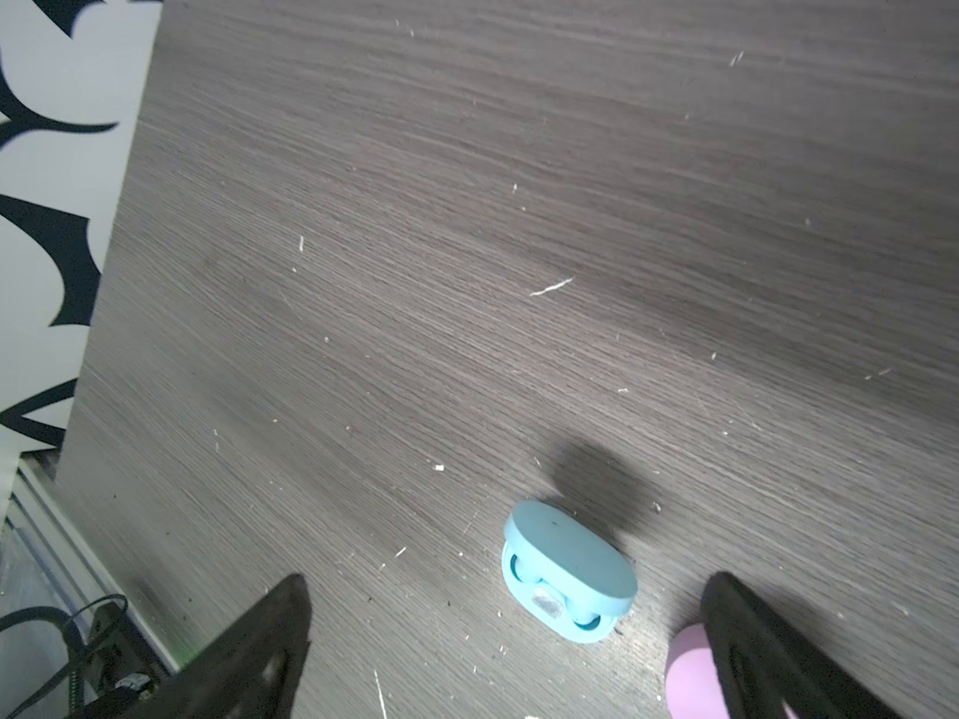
The Euclidean distance from the gripper fingertips to the pink case at (691,675) is 12cm.
Distance from the fingertips to the blue case at (568,576): 7cm.
